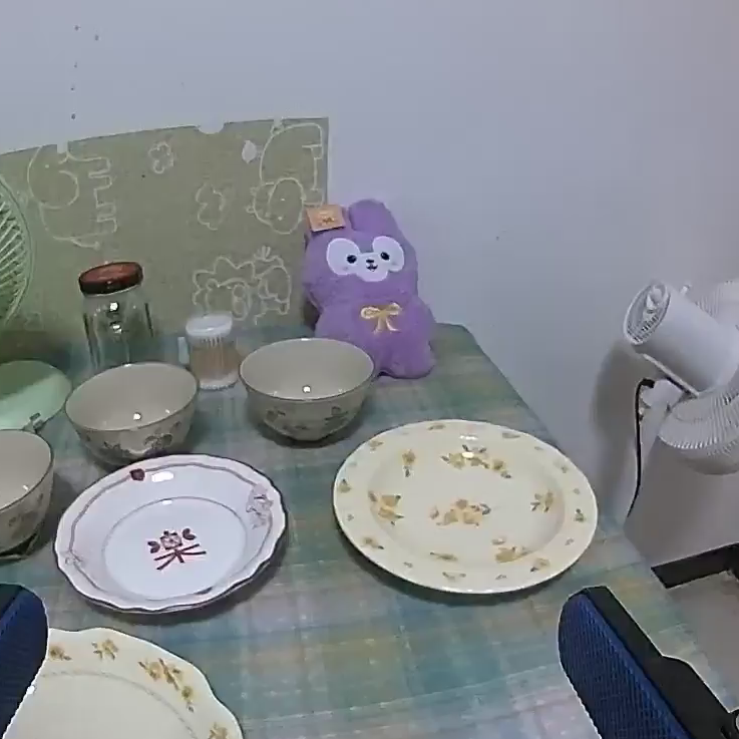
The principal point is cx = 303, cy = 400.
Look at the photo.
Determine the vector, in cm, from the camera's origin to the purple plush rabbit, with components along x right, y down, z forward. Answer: (6.3, -15.0, 66.5)
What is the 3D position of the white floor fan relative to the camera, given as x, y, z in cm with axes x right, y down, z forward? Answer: (56.5, -8.5, 66.5)
